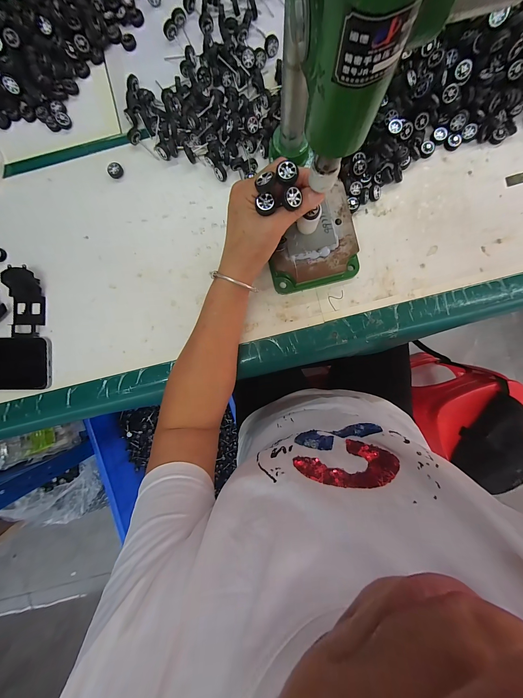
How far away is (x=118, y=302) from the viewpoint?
14.67 inches

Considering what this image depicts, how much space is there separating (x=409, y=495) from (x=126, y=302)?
0.402m

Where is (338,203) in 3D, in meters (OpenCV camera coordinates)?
(0.098, -0.186, 0.327)

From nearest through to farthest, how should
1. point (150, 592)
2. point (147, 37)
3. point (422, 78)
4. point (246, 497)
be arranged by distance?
point (150, 592) → point (246, 497) → point (422, 78) → point (147, 37)

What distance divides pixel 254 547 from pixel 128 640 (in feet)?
0.288

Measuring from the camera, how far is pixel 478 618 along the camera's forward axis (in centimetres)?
5.9

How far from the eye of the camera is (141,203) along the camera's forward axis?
14.49 inches

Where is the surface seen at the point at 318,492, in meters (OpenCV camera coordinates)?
(0.048, 0.121, 0.217)

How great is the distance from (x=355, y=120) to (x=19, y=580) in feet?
6.738

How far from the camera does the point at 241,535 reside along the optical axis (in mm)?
196

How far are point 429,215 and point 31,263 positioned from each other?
1.858ft

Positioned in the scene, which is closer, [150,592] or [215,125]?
[150,592]

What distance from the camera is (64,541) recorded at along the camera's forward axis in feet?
4.202

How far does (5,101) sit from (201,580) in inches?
24.69

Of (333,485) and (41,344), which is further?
(41,344)

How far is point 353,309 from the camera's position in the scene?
14.04 inches

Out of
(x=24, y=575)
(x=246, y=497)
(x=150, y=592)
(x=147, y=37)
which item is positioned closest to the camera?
(x=150, y=592)

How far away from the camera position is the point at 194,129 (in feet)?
1.146

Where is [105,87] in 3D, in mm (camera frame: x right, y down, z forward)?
(-226, -378, 370)

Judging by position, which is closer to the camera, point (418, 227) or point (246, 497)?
point (246, 497)

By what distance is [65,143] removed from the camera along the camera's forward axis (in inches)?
14.71

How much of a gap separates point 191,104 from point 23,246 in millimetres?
311

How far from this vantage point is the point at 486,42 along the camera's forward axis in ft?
0.969
